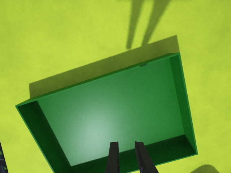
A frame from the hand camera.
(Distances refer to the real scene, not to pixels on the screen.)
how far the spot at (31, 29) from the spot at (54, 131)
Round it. ~18 cm
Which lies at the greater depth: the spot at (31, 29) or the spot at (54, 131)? The spot at (54, 131)
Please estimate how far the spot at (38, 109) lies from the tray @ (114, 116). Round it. ~14 cm
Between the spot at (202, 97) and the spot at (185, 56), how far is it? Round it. ~8 cm
